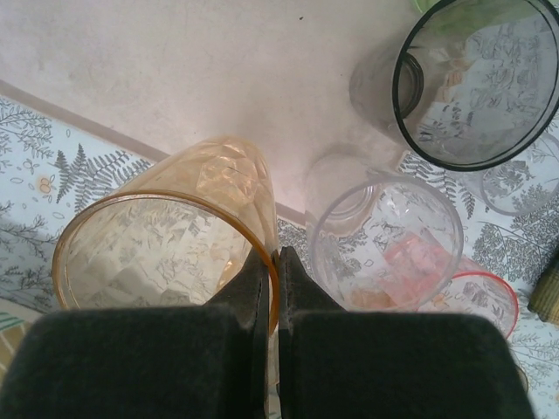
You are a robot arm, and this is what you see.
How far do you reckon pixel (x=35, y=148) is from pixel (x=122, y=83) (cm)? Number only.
10.0
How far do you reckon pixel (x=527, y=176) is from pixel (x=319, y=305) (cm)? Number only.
33.2
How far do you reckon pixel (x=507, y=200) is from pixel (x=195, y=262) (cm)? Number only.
30.4
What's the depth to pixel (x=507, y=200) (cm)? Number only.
32.9
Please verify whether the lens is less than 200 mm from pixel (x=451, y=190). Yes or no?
No
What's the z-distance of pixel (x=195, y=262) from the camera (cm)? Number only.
18.1
